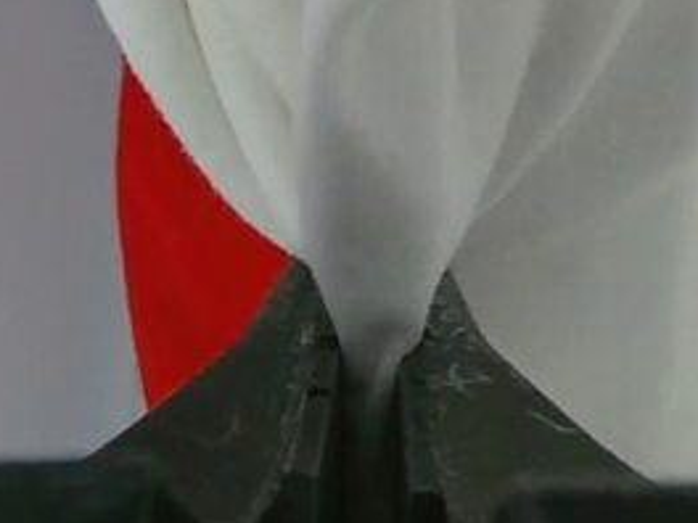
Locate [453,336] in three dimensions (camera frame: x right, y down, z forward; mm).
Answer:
(10, 7, 110)

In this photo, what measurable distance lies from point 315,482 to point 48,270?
0.396 meters

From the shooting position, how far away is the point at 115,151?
0.470m

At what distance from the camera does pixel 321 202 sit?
0.135 meters

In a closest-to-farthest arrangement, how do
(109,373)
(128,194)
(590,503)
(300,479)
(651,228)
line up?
(590,503), (300,479), (651,228), (128,194), (109,373)

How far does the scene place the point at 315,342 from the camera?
110 millimetres

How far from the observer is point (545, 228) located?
0.553 ft

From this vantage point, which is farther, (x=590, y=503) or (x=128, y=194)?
(x=128, y=194)

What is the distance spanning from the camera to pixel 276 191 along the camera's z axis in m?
0.149

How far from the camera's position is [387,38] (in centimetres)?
13.7

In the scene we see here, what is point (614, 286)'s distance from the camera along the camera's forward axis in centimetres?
17.7

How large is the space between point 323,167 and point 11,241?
1.082 ft

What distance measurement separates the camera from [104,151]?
0.466 metres

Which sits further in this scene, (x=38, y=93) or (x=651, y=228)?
(x=38, y=93)

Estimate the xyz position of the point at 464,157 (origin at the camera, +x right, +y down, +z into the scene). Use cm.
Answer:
(1.5, -1.4, 14.6)

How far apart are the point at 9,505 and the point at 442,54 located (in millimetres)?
113

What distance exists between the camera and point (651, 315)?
18.0cm

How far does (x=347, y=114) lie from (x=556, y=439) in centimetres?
6.1

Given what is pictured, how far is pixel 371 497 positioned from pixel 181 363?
315 mm

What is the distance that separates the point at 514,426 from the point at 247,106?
7.0 cm

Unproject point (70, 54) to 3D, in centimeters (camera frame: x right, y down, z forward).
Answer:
(-11.0, -8.3, 44.8)

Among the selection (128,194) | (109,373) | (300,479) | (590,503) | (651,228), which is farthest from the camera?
(109,373)
